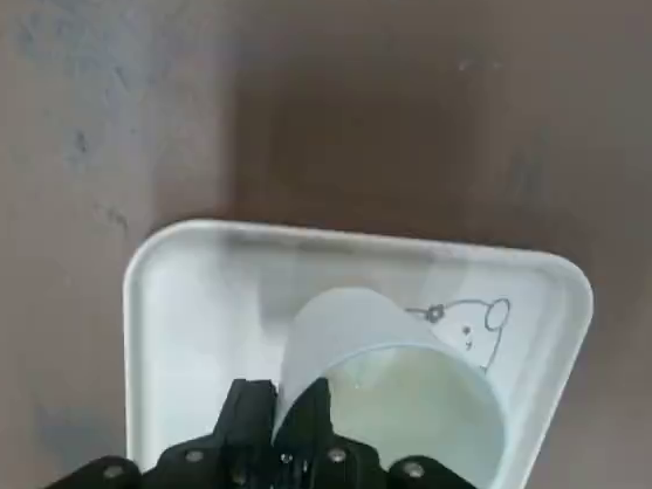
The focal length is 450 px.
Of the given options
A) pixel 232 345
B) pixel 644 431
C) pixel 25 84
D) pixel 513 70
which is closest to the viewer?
pixel 25 84

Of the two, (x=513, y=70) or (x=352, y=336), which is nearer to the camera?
(x=352, y=336)

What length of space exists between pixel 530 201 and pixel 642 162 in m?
0.054

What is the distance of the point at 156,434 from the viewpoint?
229 mm

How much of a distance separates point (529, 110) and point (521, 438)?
183 mm

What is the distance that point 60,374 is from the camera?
213 millimetres

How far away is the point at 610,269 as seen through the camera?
0.759ft

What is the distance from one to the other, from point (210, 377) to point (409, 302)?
0.105 m

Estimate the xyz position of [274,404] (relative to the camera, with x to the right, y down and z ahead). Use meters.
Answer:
(-0.015, 0.047, 0.132)

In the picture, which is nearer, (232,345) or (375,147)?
(375,147)

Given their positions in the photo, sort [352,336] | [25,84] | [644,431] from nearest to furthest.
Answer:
[352,336] < [25,84] < [644,431]

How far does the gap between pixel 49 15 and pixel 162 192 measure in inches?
2.92

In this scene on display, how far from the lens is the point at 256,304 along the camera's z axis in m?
0.212

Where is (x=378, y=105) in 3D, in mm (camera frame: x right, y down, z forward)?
(22, -57, 190)

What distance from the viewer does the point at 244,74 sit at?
0.590 feet

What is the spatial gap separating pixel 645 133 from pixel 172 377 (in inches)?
9.78

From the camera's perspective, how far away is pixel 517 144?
203 millimetres

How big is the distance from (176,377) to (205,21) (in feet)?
0.525

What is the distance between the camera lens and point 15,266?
0.632 feet

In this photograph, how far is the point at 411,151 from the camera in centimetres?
19.9

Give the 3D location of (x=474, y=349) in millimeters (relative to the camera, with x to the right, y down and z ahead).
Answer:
(77, 55, 236)

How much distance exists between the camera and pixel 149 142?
183mm

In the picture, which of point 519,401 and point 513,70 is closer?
point 513,70
